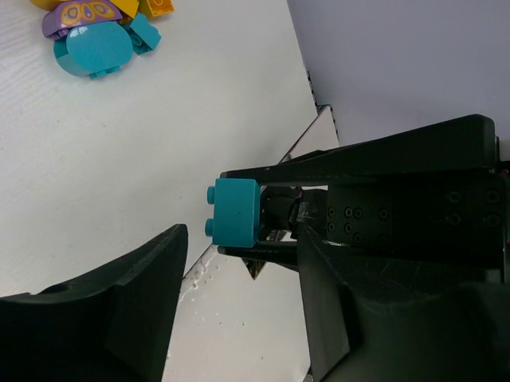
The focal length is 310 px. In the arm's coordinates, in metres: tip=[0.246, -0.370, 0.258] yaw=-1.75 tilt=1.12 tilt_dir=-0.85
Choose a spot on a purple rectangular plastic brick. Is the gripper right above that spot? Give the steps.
Purple rectangular plastic brick: pixel (69, 15)
Going straight down, the gripper lands at: (52, 197)
Error right in the picture ≈ 0.008 m
Error up in the picture ≈ 0.155 m
Picture right, in the arm's axes = (cos(yaw), sin(yaw)) = (cos(-1.75), sin(-1.75)) = (-0.178, -0.984)
Picture up, in the arm's axes = (-sin(yaw), cos(yaw)) = (0.984, -0.178)
Move = error right · picture right + error up · picture up = 0.008 · (-0.178, -0.984) + 0.155 · (0.984, -0.178) = (0.151, -0.035) m
New position = tip + move = (0.246, -0.370) + (0.151, -0.035) = (0.397, -0.405) m
Distance to move = √(0.151² + (-0.035)²) = 0.155 m
Lined up (within 0.02 m)? 0.155 ≥ 0.02, so no
